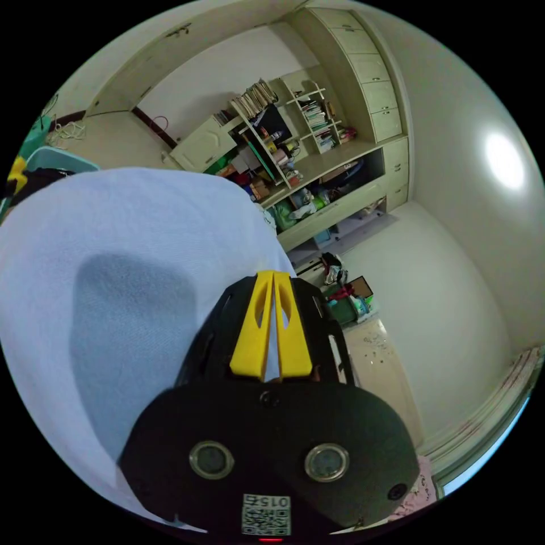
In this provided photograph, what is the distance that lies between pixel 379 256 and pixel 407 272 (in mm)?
867

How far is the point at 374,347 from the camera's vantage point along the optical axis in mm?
2894

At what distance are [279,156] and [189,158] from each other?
1.634m

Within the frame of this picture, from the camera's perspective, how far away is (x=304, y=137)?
2742 millimetres

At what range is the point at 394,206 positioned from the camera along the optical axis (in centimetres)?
395.1

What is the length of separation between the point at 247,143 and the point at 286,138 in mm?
849

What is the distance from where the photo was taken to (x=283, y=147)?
2.695 meters

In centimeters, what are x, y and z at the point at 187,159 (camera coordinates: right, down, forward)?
(-142.2, -202.2, 209.0)

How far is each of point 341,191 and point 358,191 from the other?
0.464 meters

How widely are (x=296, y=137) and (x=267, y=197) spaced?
1.676m

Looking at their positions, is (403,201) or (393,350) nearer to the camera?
(393,350)

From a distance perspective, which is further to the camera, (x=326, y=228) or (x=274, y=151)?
(x=326, y=228)

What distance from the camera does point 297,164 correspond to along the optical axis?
327.9cm

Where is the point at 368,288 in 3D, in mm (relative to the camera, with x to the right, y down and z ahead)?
(2357, 222, 3499)

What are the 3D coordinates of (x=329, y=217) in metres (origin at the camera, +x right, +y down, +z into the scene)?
(1.445, -1.530, 3.683)

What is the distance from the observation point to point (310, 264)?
3.784 m

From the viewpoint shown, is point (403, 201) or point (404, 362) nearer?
point (404, 362)

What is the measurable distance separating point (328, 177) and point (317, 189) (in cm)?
43.4

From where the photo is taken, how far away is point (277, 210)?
11.122 feet

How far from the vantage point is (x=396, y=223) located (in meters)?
3.828

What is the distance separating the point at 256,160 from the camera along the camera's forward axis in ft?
9.217
